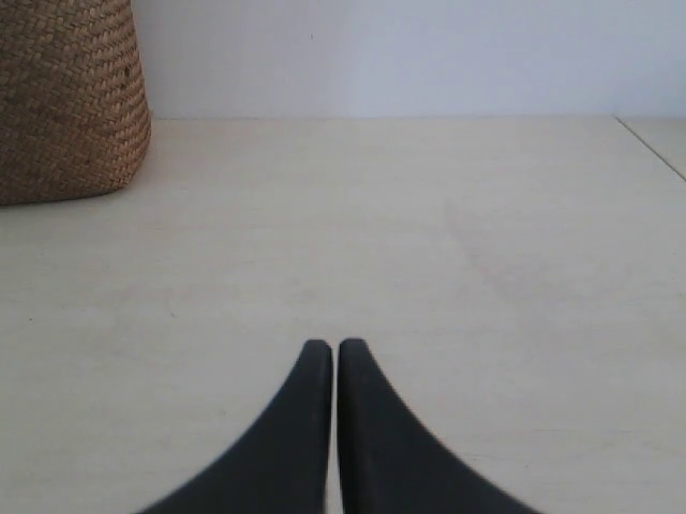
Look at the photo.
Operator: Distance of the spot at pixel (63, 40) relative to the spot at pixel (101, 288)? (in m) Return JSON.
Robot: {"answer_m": 0.197}
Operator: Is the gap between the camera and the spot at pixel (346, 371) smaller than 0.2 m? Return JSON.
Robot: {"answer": true}
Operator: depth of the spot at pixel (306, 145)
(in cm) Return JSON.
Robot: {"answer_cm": 59.5}
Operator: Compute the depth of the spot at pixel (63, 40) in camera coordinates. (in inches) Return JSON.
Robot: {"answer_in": 16.4}
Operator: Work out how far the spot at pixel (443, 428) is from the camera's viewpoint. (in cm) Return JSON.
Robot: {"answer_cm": 30.2}
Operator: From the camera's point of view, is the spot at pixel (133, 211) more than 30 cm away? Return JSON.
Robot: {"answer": true}
